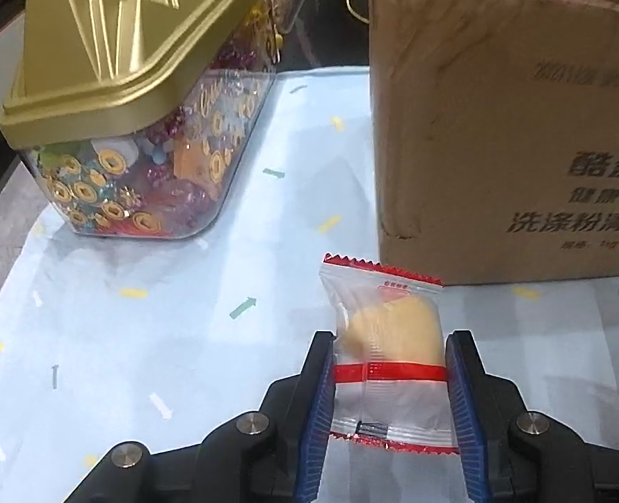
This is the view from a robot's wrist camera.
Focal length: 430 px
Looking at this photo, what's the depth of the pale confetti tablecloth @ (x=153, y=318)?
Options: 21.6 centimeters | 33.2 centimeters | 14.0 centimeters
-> 21.6 centimeters
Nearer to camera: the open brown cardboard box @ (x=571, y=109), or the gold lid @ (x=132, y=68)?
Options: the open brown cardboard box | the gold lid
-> the open brown cardboard box
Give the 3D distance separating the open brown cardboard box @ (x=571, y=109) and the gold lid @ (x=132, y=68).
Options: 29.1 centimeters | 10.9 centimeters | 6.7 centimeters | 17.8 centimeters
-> 17.8 centimeters
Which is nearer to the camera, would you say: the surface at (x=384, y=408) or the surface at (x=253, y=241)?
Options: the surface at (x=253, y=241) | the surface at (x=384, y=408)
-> the surface at (x=384, y=408)
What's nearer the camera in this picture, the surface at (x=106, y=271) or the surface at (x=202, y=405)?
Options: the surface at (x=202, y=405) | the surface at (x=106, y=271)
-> the surface at (x=202, y=405)
